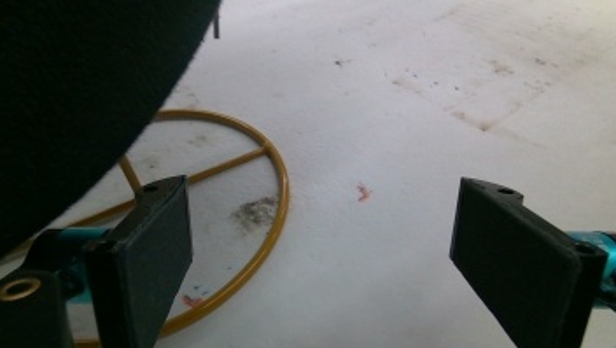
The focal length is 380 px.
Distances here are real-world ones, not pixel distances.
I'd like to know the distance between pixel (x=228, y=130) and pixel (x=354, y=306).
That's roughly 14.5 cm.
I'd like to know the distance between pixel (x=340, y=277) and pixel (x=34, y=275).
That's roughly 12.6 cm.
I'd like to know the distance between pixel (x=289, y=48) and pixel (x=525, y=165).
That's roughly 21.3 cm.
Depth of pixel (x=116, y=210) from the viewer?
Approximately 20.0 cm.
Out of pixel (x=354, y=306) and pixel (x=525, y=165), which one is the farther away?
Pixel (x=525, y=165) is the farther one.
